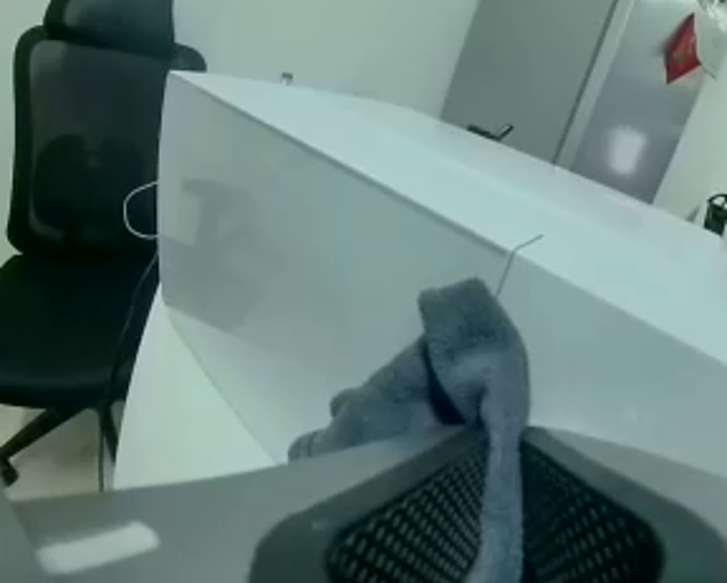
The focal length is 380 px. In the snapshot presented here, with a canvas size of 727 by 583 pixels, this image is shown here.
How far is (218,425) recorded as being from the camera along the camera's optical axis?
35.3 cm

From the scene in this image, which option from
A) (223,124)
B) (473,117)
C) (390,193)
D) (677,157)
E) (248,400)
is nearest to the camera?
(390,193)

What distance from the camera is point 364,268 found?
0.174m

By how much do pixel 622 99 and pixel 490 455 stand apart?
34.28 inches

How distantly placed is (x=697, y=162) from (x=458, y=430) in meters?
2.033

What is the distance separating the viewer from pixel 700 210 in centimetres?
147.6

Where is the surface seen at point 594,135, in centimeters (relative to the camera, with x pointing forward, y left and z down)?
(66.0, -47.3, -33.6)

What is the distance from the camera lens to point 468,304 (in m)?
0.116

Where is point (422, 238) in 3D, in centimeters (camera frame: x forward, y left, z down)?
(14.4, -2.2, -2.0)

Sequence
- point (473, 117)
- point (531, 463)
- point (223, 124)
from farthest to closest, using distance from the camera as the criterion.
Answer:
1. point (473, 117)
2. point (223, 124)
3. point (531, 463)

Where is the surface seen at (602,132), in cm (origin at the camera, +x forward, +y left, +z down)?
(66.6, -49.9, -34.8)

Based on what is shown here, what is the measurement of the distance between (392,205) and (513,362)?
0.079m

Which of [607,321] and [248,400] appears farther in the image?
[248,400]

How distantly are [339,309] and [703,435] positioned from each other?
6.44 inches

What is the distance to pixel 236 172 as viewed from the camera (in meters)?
0.247

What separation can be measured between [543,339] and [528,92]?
88.7 cm

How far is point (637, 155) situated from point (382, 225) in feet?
3.146

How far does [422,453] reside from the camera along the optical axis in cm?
9.6

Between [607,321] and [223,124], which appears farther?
[223,124]

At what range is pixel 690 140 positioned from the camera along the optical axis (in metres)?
1.185

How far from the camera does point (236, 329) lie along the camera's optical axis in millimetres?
304

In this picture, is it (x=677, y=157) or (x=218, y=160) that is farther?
(x=677, y=157)

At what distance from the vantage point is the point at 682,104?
71.9cm
